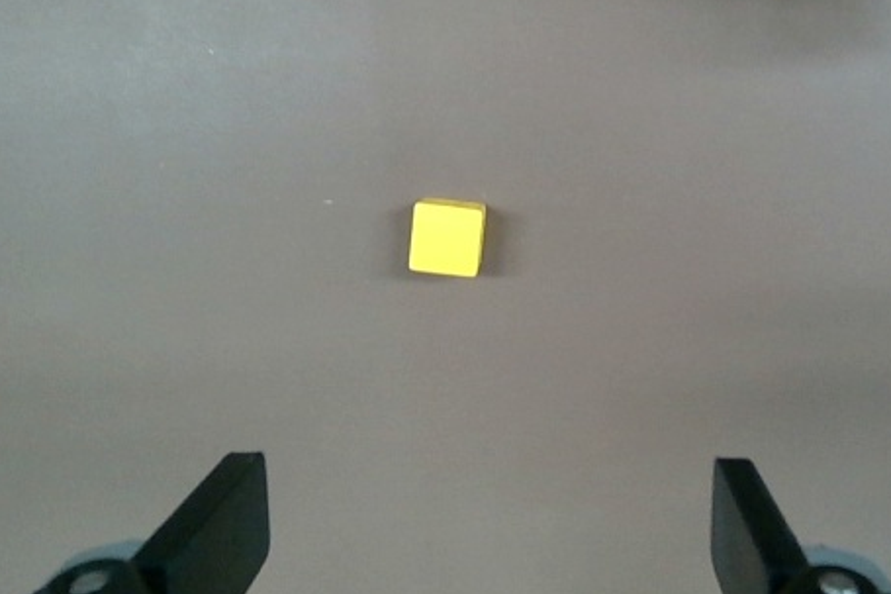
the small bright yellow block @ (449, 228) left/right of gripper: left
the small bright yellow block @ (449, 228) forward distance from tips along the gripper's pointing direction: 38.2 cm
